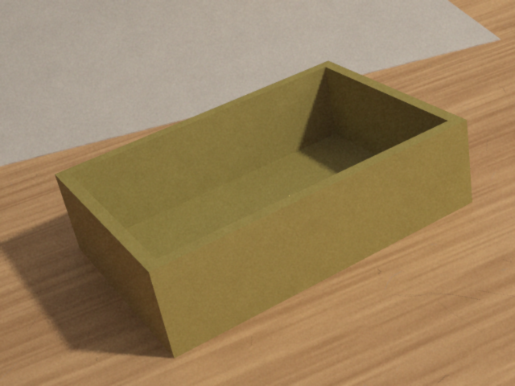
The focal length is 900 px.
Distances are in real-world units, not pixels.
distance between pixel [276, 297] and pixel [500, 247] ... 9.6 centimetres
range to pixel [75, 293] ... 39.8 centimetres
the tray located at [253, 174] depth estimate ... 45.6 centimetres
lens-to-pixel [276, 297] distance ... 36.4 centimetres
